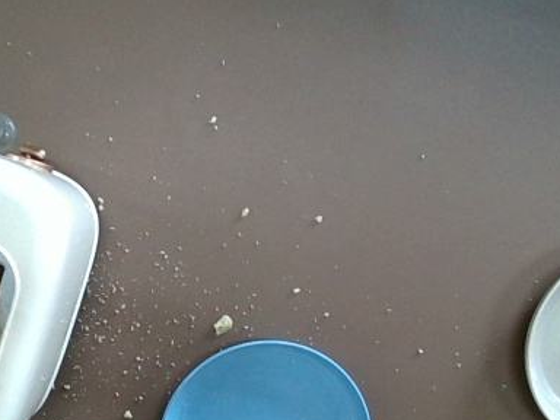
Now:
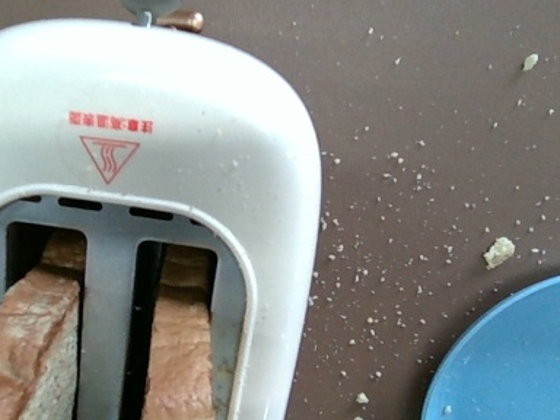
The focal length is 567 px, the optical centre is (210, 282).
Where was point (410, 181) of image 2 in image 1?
[171, 270]
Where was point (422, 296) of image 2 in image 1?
[173, 347]
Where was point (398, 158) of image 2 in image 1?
[165, 255]
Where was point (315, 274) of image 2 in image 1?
[105, 321]
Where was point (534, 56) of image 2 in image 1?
[247, 209]
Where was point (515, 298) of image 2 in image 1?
[223, 352]
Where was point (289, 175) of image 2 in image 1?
[43, 234]
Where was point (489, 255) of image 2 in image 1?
[216, 326]
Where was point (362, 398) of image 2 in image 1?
[128, 414]
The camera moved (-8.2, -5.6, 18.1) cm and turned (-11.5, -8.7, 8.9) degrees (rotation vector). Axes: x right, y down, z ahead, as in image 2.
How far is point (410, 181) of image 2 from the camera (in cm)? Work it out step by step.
In image 1: (171, 270)
Lens distortion: small
Corrected for the turn = (171, 270) rotated by (11.5, 8.7, -8.9) degrees = (247, 154)
Disparity in x = 247 − 410 = -163 px
Pixels from centre = 247 − 210 = 37 px
Depth = (focal length × move right − pixels from centre × move ahead) / disparity = (567 × (-8.2) − 37 × 18.1) / (-163) = (-4649.4 − 669.7) / (-163) = -5319.1 / (-163) = 32.6 cm
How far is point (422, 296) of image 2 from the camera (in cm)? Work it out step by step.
In image 1: (173, 347)
Lens distortion: small
Corrected for the turn = (173, 347) rotated by (11.5, 8.7, -8.9) degrees = (261, 231)
Disparity in x = 261 − 422 = -161 px
Pixels from centre = 261 − 210 = 51 px
Depth = (focal length × move right − pixels from centre × move ahead) / disparity = (567 × (-8.2) − 51 × 18.1) / (-161) = (-4649.4 − 923.1) / (-161) = -5572.5 / (-161) = 34.6 cm
